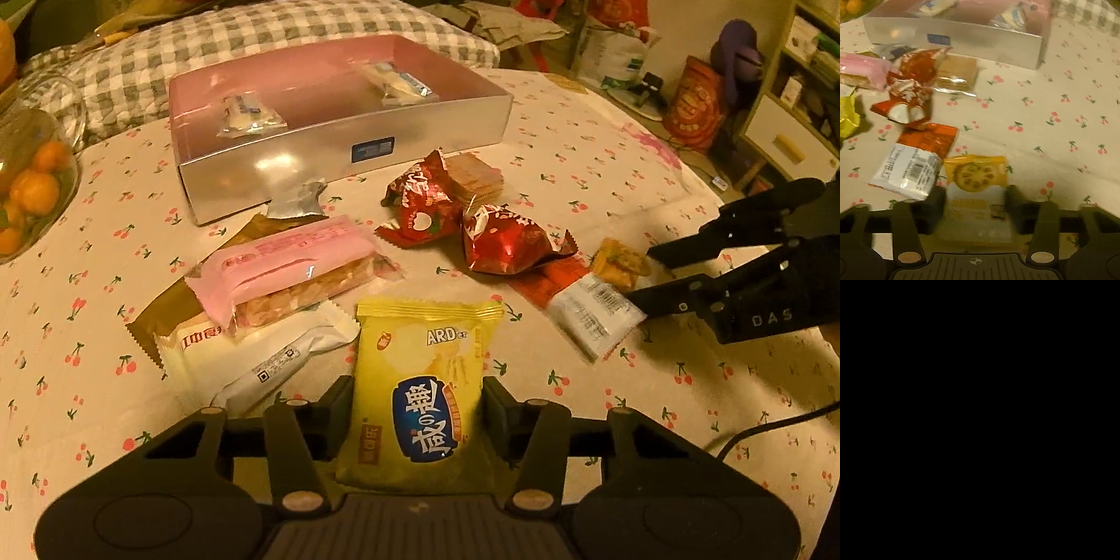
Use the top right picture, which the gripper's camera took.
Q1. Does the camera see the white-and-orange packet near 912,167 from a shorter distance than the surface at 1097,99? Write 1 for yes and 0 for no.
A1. 1

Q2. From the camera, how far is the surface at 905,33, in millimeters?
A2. approximately 267mm

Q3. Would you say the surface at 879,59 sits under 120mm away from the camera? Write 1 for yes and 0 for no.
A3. 0

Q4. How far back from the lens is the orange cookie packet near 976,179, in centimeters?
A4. approximately 14.0cm

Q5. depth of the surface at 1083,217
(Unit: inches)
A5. approximately 3.0in

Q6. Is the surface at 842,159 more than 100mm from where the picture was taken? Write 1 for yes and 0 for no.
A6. 1

